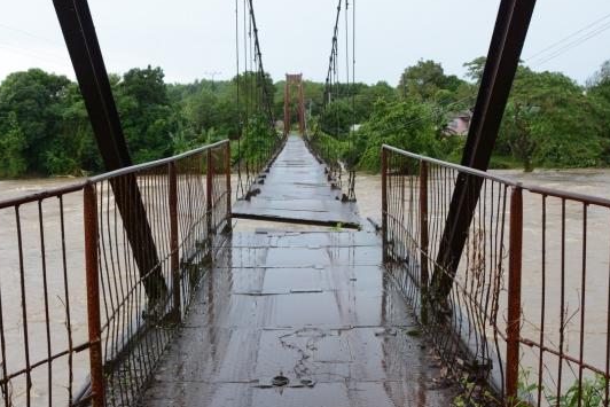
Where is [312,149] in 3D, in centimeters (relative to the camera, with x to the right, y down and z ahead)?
(25, -186, 2174)

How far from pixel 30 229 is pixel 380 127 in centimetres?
1243

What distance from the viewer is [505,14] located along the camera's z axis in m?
2.51

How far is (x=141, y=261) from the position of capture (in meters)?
2.89

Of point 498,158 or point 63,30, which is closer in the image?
point 63,30

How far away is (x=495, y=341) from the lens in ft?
7.06

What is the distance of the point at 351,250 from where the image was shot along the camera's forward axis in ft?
15.9

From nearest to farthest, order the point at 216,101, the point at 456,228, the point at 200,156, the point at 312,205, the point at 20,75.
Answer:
1. the point at 456,228
2. the point at 200,156
3. the point at 312,205
4. the point at 20,75
5. the point at 216,101

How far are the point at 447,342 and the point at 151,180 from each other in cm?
167

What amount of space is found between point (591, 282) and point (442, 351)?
831 centimetres

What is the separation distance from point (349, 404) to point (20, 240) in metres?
1.24

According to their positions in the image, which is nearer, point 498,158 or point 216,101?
point 498,158

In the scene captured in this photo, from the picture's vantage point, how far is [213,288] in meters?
3.76

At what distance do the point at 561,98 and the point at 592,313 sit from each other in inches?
778

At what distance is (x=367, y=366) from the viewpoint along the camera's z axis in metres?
2.56

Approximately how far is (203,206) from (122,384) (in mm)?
2739

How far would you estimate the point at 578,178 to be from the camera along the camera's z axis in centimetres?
2594

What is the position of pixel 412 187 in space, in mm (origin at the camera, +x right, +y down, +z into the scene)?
(663, -99, 3910)

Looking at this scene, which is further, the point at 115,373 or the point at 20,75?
the point at 20,75

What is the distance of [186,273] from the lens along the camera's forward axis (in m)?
3.70

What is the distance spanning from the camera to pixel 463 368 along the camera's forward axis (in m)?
2.42

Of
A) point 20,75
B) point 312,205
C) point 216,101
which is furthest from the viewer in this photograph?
point 216,101

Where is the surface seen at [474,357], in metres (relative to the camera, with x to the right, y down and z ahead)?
(0.63, 0.57, 2.36)
